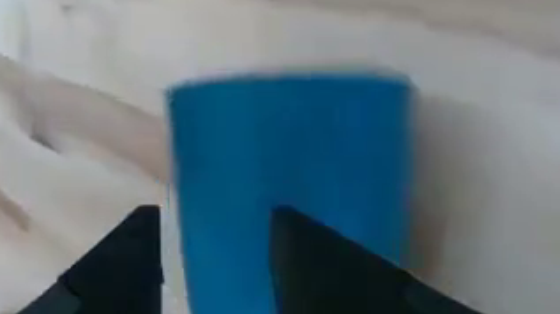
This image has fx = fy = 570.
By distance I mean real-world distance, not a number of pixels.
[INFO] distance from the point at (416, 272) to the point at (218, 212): 8.1cm
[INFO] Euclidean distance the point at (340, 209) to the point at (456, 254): 5.9cm
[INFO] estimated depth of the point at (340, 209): 15.9cm
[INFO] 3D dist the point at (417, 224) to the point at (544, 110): 5.2cm
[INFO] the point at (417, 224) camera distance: 20.7cm
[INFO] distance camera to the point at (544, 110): 18.8cm
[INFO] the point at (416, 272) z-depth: 20.6cm
